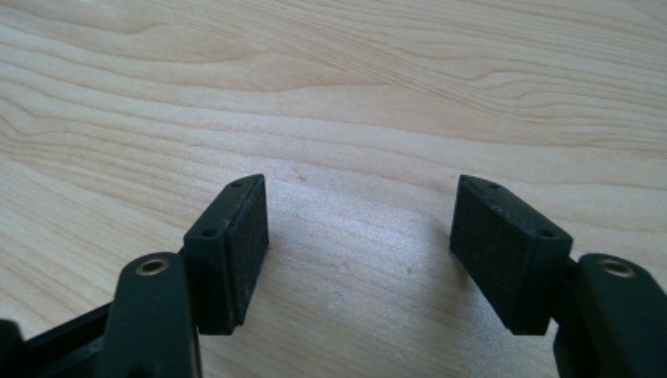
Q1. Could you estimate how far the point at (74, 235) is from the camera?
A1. 11 centimeters

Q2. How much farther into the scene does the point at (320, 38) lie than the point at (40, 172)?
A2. 3 centimeters

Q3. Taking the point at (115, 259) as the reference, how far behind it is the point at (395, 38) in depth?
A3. 5 centimeters

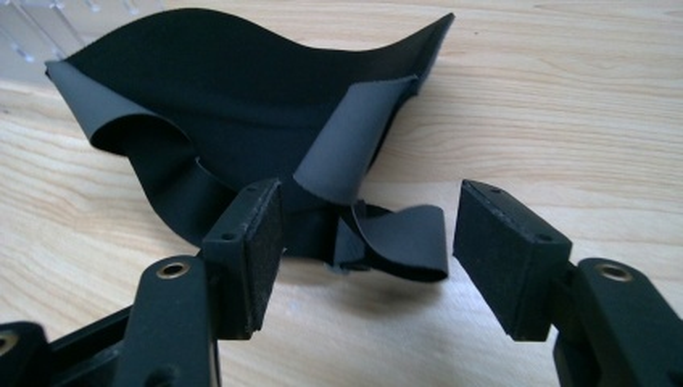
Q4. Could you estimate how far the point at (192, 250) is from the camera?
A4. 17 centimeters

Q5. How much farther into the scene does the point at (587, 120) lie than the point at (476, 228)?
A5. 9 centimeters

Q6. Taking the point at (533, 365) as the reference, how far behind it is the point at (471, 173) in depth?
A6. 5 centimeters

